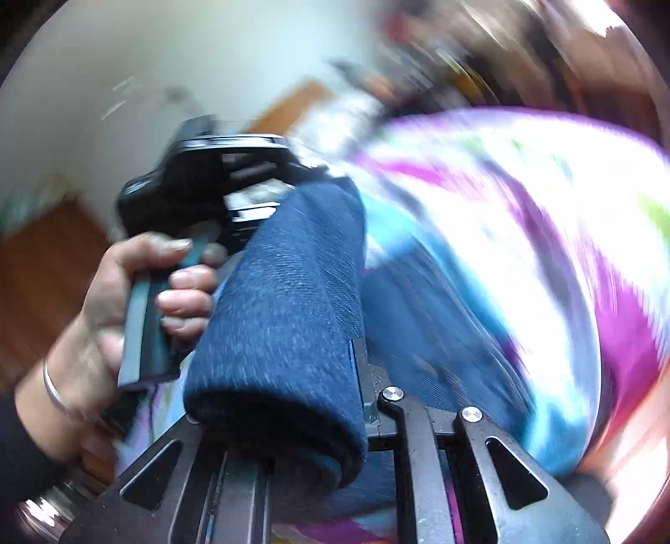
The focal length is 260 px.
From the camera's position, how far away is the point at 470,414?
64mm

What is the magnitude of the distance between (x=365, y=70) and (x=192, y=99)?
4.107 feet

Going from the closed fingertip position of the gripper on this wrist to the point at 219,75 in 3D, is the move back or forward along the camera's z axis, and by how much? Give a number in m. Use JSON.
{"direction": "forward", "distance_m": 1.150}

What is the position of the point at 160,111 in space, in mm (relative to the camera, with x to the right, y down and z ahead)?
(-1336, -1290, 1329)

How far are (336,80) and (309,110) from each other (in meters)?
0.360

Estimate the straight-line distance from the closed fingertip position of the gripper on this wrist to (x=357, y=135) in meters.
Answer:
1.079

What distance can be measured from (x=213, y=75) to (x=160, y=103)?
0.484 meters

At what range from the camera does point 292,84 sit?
4.600 ft

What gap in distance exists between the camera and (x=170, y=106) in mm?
1331

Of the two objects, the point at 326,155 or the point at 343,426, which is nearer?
the point at 343,426

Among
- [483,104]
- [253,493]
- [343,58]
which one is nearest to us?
[253,493]

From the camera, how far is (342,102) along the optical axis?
1183 millimetres

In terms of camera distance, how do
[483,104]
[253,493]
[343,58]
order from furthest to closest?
[343,58]
[483,104]
[253,493]

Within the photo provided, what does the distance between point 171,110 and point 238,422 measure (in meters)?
2.207

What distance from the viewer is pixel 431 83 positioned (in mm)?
965

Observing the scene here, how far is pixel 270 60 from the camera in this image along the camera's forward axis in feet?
4.189

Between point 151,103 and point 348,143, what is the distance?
1700mm

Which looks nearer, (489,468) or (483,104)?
(489,468)

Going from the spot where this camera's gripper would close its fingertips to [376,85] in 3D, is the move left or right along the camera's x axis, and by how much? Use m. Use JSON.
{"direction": "right", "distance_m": 0.259}

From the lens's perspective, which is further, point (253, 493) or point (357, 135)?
point (357, 135)

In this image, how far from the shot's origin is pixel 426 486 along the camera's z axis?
1.58 inches

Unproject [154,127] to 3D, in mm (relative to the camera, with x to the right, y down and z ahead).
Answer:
(-1403, -1180, 1391)

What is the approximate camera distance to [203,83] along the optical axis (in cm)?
128.6

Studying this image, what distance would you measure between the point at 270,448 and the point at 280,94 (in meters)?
1.946

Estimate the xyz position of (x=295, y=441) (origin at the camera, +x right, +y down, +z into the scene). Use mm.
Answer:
(-10, 42, 57)

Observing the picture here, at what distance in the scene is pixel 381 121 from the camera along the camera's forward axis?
882mm

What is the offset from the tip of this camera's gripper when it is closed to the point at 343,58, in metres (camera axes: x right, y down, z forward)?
(0.058, -1.493, 1.113)
